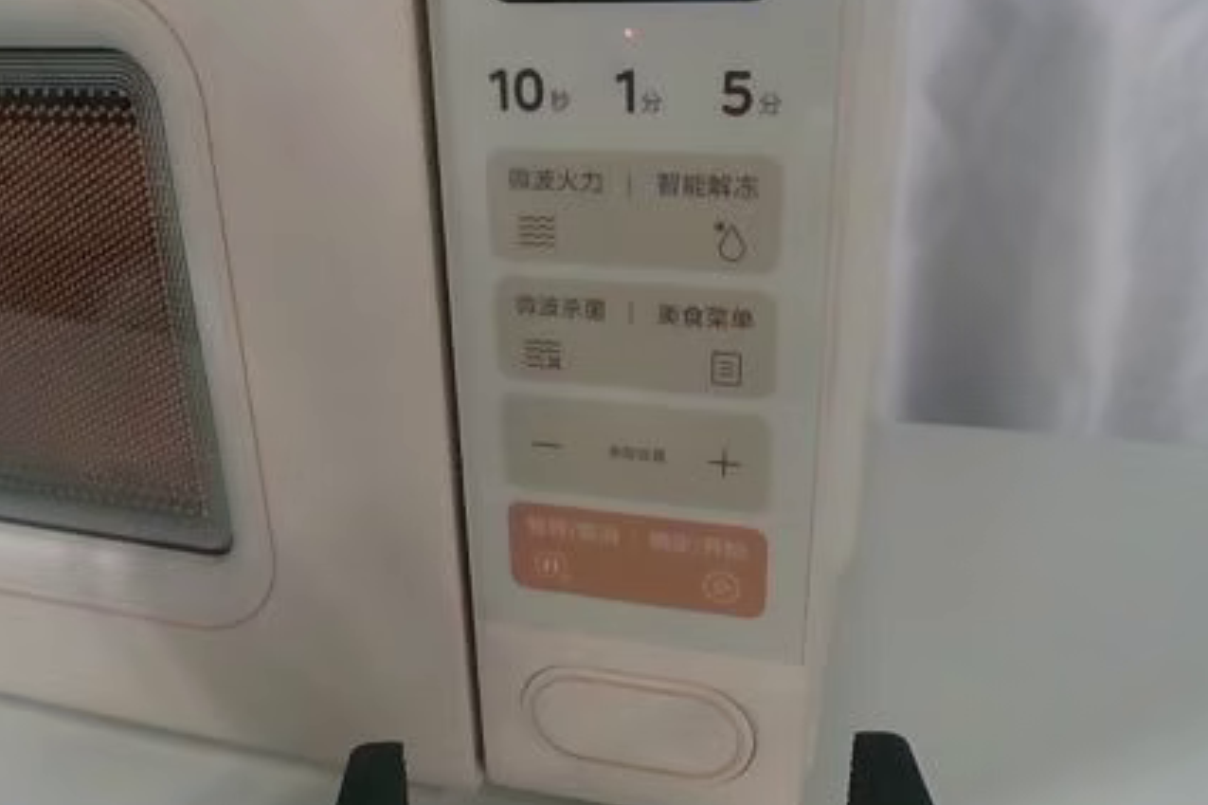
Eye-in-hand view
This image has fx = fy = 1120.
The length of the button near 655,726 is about 2.2 inches.
